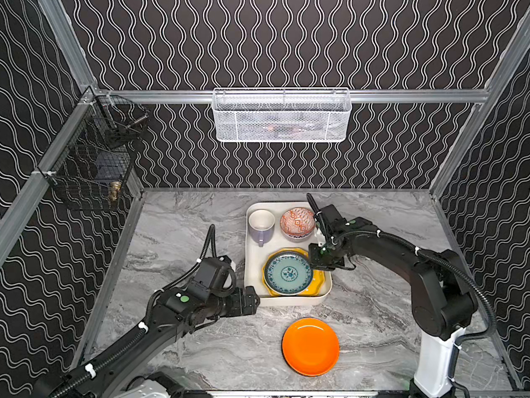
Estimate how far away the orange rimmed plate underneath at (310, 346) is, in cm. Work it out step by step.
Actual size ≈ 15.1 cm
Endpoints: (282, 340), (339, 353)
Size in the image = √((339 - 282)² + (353 - 340)²) = 58 px
Focal length ≈ 310 px
Distance from the camera = focal length · actual size / size in the image = 310 · 15.1 / 58 = 80.7 cm
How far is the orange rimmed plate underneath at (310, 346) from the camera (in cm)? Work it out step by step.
Actual size ≈ 14.8 cm
Endpoints: (304, 375), (317, 318)
Size in the image = √((317 - 304)² + (375 - 318)²) = 58 px
Distance from the camera = focal length · actual size / size in the image = 310 · 14.8 / 58 = 79.1 cm
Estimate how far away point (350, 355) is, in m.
0.848
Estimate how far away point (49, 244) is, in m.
0.770
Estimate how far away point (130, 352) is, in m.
0.478
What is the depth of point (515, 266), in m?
0.844
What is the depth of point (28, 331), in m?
0.706
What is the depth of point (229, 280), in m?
0.984
